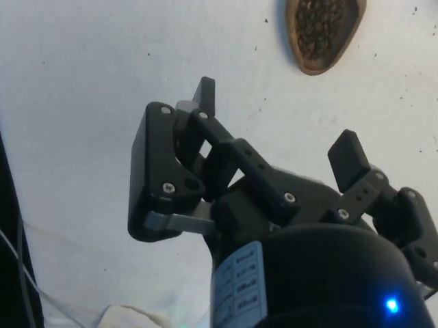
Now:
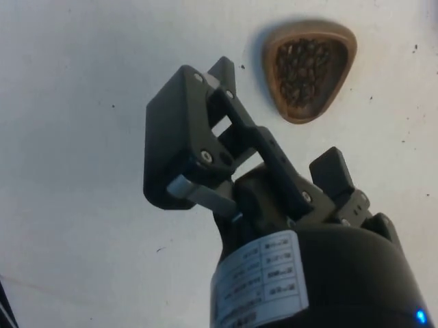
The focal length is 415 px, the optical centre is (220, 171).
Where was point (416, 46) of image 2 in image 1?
[416, 9]
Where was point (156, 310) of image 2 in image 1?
[166, 263]
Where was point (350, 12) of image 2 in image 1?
out of view
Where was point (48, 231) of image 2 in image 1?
[76, 176]
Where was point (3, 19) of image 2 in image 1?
out of view
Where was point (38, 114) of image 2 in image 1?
[81, 58]
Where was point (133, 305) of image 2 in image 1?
[145, 257]
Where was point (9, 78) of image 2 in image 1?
[60, 23]
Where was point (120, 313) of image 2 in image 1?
[132, 266]
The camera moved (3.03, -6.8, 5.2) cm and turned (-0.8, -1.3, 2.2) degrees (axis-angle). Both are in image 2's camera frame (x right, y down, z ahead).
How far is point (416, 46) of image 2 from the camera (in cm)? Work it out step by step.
Same point in image 1: (416, 9)
Lens distortion: small
With the camera's turn undone = (416, 9) rotated by (0.8, 1.3, -2.2) degrees = (422, -7)
Shift in y = -7 - 46 = -53 px
Pixels from centre = -7 - 171 = -178 px
Depth = (focal length * move down - pixels from centre * move ahead) / shift = (415 * (-6.8) - (-178) * 5.2) / (-53) = (-2822 - (-925.6)) / (-53) = -1896.4 / (-53) = 35.8 cm
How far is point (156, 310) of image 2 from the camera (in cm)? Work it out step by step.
Same point in image 1: (166, 263)
Lens distortion: small
With the camera's turn undone = (166, 263) rotated by (0.8, 1.3, -2.2) degrees = (179, 259)
Shift in y = 259 - 310 = -51 px
Pixels from centre = 259 - 171 = 88 px
Depth = (focal length * move down - pixels from centre * move ahead) / shift = (415 * (-6.8) - 88 * 5.2) / (-51) = (-2822 - 457.6) / (-51) = -3279.6 / (-51) = 64.3 cm
